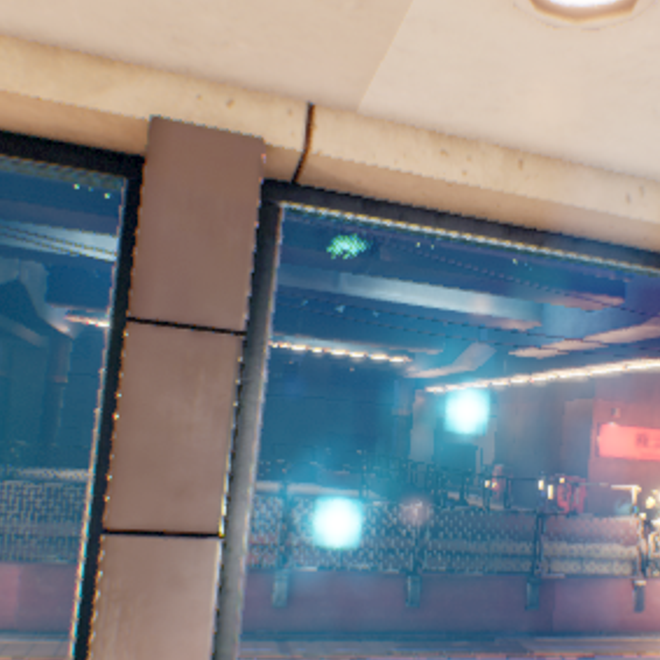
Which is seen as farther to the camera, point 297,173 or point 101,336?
point 101,336

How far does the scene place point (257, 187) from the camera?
224 cm

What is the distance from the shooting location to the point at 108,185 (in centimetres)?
259

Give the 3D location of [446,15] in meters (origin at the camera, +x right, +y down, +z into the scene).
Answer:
(0.28, -0.71, 1.75)

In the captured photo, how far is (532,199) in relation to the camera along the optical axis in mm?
2426

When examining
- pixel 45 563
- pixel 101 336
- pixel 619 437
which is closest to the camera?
pixel 45 563

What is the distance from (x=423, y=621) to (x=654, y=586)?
4778 millimetres

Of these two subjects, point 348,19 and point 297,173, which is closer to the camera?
point 348,19

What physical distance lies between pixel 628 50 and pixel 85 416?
5985cm

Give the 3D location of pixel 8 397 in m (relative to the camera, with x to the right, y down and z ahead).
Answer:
(-16.69, 3.86, 43.05)

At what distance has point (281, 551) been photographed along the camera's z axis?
40.7ft

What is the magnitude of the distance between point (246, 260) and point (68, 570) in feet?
36.8

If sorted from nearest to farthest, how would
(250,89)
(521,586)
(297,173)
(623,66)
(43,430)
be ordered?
(623,66)
(250,89)
(297,173)
(521,586)
(43,430)

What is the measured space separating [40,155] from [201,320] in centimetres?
77

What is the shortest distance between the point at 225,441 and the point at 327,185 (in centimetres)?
96

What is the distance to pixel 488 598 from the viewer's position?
512 inches

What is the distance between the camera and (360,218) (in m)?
2.59

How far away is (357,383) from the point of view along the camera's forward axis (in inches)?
2277

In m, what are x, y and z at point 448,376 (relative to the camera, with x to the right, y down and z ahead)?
(6.61, 2.61, 39.85)

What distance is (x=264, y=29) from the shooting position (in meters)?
1.95

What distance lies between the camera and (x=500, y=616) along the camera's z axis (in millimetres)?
12985

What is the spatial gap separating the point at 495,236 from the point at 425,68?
0.82 m

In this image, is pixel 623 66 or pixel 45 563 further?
pixel 45 563
